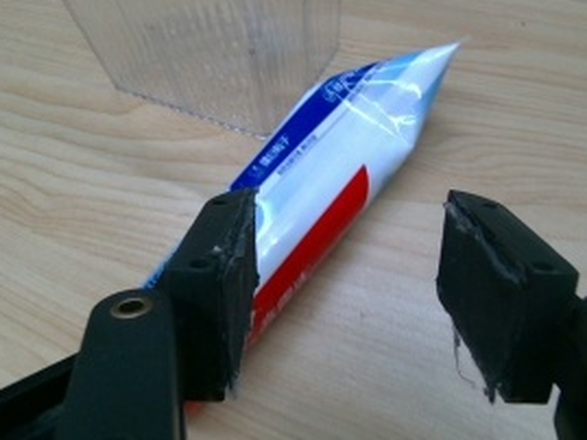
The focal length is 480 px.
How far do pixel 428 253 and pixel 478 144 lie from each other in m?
0.06

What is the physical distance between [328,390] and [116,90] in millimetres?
190

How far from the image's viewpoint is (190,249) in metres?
0.08

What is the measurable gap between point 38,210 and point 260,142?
0.10m

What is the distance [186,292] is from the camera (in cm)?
7.5

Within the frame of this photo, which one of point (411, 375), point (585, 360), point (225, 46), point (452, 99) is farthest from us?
point (452, 99)

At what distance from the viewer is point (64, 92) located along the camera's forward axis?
0.841 feet

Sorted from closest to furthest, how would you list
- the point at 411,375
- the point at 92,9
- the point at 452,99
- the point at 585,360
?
the point at 585,360 < the point at 411,375 < the point at 92,9 < the point at 452,99

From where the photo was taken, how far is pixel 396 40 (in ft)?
0.83

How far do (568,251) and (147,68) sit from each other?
0.20 m

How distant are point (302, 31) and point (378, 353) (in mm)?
138

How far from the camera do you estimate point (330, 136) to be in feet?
0.58

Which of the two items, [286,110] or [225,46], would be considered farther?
[286,110]

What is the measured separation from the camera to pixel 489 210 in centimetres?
9.0

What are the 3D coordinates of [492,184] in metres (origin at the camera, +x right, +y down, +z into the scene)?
(0.084, -0.015, 0.197)

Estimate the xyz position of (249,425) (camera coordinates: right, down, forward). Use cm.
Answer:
(-1.4, 6.7, 15.6)

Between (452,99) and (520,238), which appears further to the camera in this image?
(452,99)

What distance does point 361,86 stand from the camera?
187mm

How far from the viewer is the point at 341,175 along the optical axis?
0.17 metres

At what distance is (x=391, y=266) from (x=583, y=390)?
0.12 metres

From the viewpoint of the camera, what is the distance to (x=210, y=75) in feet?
0.66

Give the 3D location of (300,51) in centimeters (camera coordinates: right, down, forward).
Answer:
(0.3, -7.6, 21.1)

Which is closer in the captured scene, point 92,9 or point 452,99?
point 92,9
